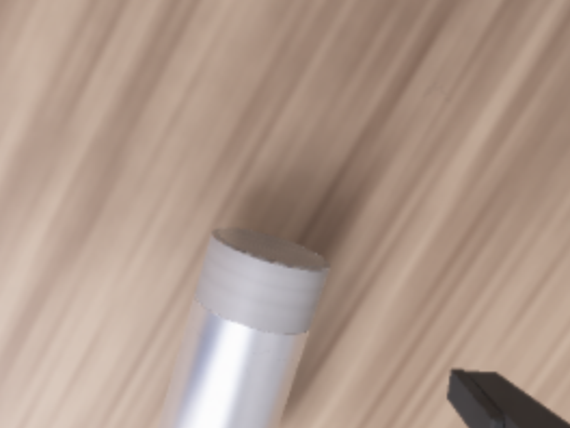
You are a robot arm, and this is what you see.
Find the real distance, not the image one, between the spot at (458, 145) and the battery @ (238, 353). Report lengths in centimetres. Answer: 6.7 centimetres
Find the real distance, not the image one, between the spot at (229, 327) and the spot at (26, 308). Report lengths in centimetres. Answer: 5.3 centimetres
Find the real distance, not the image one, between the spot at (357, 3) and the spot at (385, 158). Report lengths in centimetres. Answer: 3.4 centimetres
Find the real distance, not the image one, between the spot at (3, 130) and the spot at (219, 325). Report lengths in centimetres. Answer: 6.5 centimetres
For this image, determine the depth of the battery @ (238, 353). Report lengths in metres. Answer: 0.169 metres
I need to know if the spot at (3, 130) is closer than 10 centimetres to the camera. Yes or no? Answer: no
